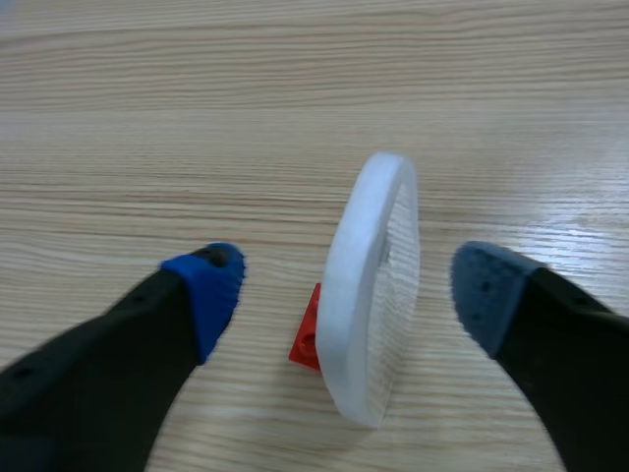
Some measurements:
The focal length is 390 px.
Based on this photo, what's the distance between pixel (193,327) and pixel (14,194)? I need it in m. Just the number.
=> 0.205
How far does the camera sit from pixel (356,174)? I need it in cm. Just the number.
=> 19.7
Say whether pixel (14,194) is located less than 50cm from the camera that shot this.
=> yes
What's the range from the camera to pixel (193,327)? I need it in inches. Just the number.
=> 4.1
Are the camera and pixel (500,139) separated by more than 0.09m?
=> yes
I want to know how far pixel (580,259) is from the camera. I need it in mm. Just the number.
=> 162
